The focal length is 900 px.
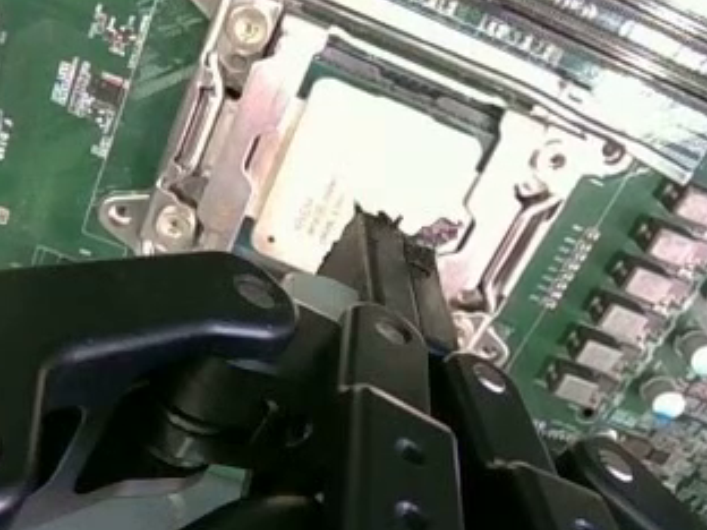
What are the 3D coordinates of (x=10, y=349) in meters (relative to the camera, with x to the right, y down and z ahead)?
(-0.032, 0.008, 0.081)

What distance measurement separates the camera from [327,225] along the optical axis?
196mm

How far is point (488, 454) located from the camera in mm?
105

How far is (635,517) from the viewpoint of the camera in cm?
10.8

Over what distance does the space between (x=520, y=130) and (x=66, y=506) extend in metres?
0.13

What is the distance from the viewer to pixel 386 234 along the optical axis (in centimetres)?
15.7

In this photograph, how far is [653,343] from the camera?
0.22m

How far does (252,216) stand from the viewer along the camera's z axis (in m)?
0.20

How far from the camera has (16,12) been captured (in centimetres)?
18.3

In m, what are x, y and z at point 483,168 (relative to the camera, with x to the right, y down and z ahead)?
(0.027, -0.020, 0.193)

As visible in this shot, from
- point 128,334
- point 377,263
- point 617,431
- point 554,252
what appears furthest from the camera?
point 617,431

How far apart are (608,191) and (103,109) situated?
112 millimetres

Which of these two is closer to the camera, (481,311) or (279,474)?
(279,474)

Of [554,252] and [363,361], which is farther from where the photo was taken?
[554,252]

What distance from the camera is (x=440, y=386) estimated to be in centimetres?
12.2

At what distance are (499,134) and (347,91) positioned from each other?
3.3 cm

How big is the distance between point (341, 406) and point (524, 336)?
130 mm

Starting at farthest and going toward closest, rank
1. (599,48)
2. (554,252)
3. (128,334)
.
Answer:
(554,252) > (599,48) > (128,334)

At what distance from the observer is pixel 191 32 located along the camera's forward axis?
0.18m

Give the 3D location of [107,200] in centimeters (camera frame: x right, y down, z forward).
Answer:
(-5.5, -1.4, 20.0)

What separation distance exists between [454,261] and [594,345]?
40mm

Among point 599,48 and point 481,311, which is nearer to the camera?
point 599,48
